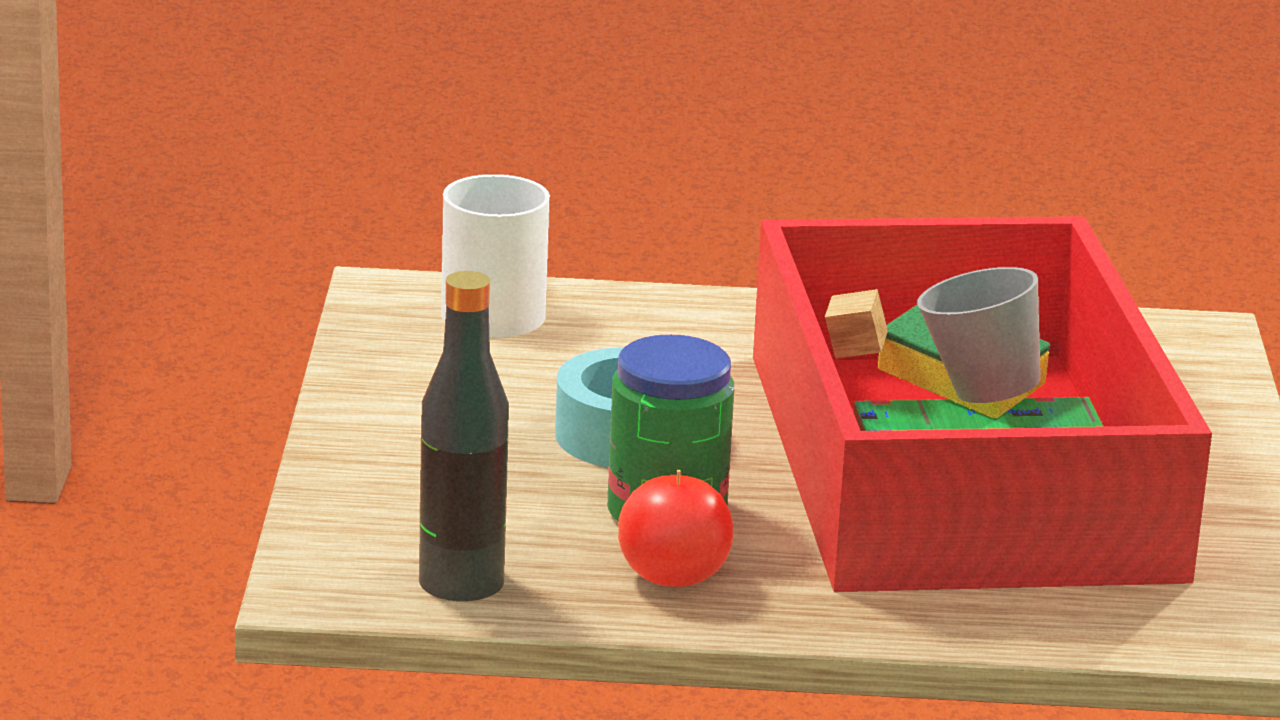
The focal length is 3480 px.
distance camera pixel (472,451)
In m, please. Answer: Approx. 2.36 m
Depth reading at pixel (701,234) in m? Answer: Approx. 4.80 m
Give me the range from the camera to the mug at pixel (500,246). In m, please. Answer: Approx. 2.76 m
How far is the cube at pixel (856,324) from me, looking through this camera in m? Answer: Approx. 2.60 m
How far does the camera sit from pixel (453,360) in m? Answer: Approx. 2.35 m
